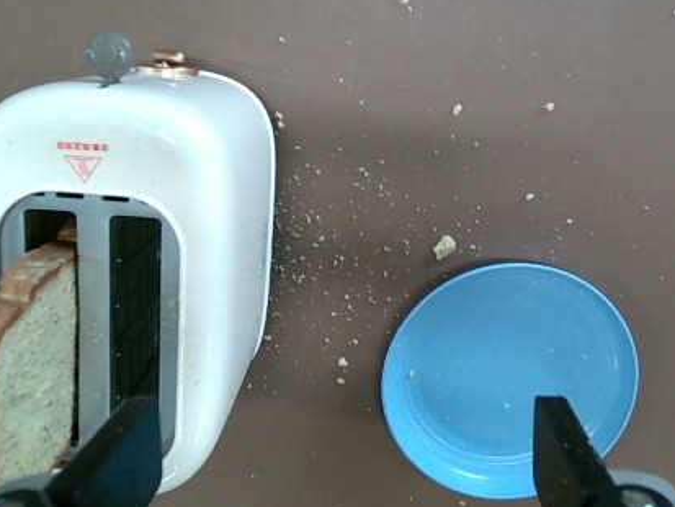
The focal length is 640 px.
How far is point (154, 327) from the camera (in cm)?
37.4
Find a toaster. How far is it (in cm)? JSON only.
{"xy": [152, 156], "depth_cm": 30.2}
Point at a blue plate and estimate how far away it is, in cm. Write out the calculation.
Location: (509, 334)
Edge pixels: (397, 441), (620, 314)
Apparent size = √((620 − 397)² + (441 − 314)²) = 257 px
True size ≈ 19.8 cm
Distance from the camera = focal length × true size ÷ apparent size = 640 × 19.8 ÷ 257 = 49.3 cm
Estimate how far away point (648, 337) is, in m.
0.507
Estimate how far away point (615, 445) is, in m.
0.525
